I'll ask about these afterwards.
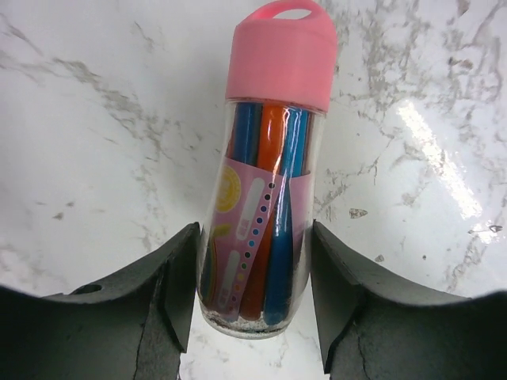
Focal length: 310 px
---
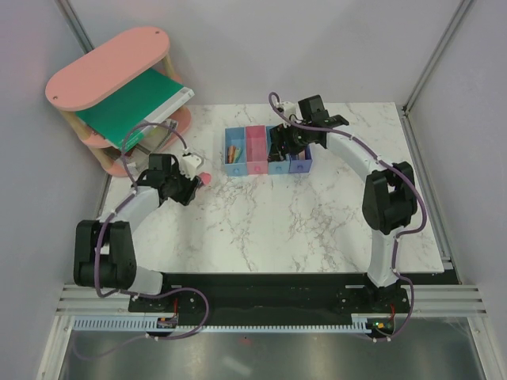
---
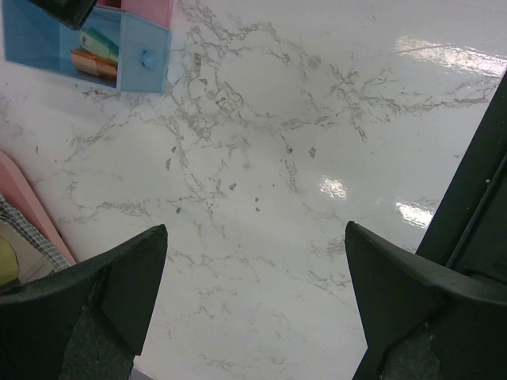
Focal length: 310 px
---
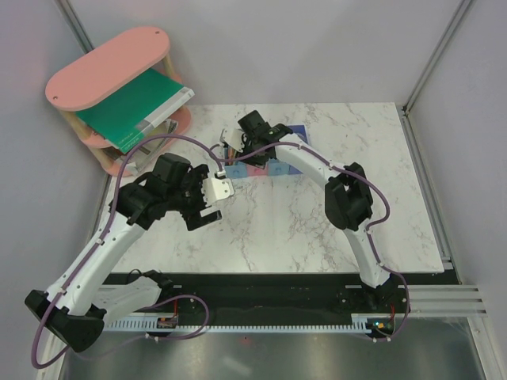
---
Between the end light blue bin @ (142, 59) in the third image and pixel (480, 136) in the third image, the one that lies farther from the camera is the end light blue bin @ (142, 59) in the third image.
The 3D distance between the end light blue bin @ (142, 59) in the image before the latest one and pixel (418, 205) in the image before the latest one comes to 335 mm.
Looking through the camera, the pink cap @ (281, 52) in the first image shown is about 108 mm away.
